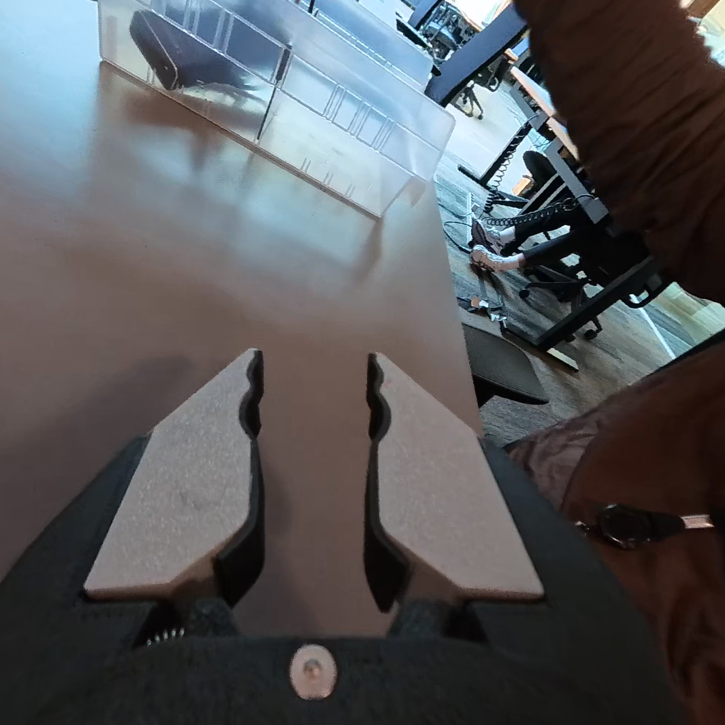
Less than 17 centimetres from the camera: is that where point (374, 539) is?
yes

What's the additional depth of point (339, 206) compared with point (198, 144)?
6.6 centimetres

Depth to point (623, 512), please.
32.0 centimetres

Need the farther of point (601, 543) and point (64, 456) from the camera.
point (601, 543)

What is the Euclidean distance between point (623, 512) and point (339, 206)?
34.3 centimetres

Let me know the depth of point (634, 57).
37.8 centimetres

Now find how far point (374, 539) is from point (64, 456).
12.9 centimetres

